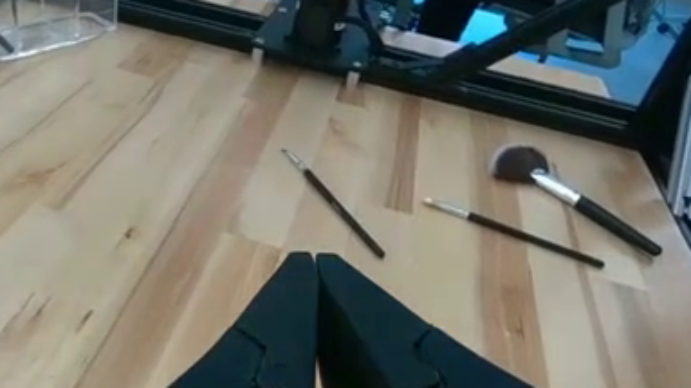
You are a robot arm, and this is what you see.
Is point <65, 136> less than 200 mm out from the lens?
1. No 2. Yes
1
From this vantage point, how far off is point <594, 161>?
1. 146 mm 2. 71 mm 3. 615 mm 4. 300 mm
3
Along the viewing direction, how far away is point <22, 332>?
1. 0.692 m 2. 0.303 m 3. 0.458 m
2
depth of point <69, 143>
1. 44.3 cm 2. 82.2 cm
1
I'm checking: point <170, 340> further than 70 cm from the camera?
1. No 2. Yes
1
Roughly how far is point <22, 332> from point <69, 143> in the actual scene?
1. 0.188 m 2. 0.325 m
1
